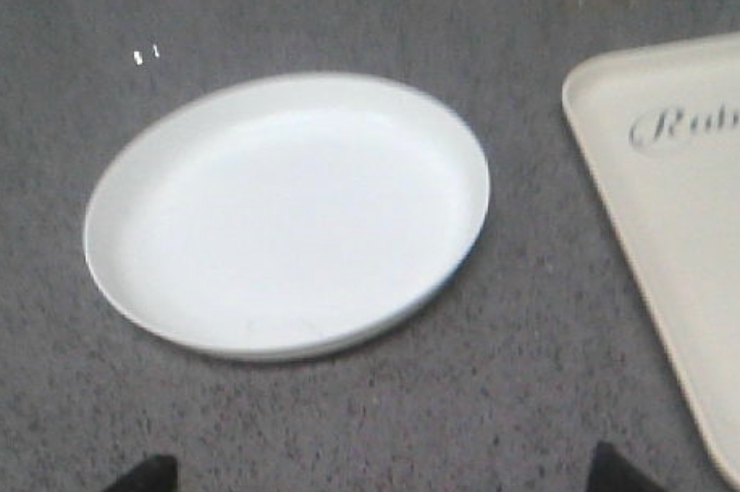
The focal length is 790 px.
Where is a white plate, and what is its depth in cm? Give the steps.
Location: (293, 212)
Edge pixels: (87, 254), (489, 180)
Size in the image = √((489 − 87)² + (254 − 180)²) = 409 px
Real size ≈ 18.1 cm
Depth = focal length × real size ÷ size in the image = 790 × 18.1 ÷ 409 = 35.0 cm
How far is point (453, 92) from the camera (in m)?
0.429
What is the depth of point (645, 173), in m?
0.367
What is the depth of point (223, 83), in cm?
45.8
